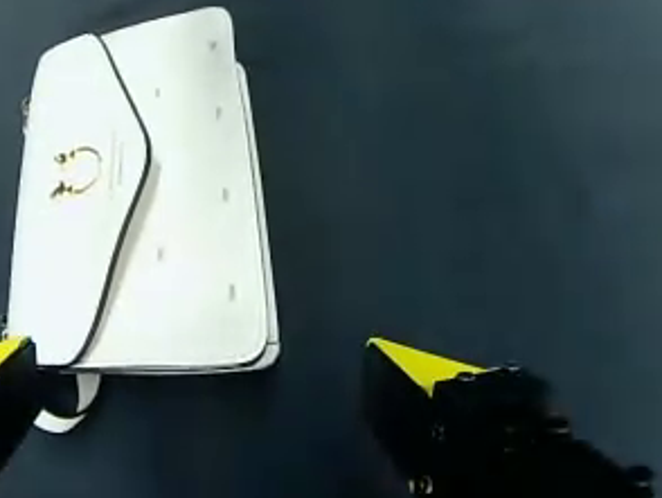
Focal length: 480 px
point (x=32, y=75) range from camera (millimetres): 297
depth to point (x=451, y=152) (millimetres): 302
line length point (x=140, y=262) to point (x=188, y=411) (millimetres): 96
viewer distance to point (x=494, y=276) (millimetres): 283
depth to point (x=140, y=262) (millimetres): 208
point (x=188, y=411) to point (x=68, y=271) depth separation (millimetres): 46
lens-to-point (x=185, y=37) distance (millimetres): 248
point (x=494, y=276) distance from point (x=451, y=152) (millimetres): 83
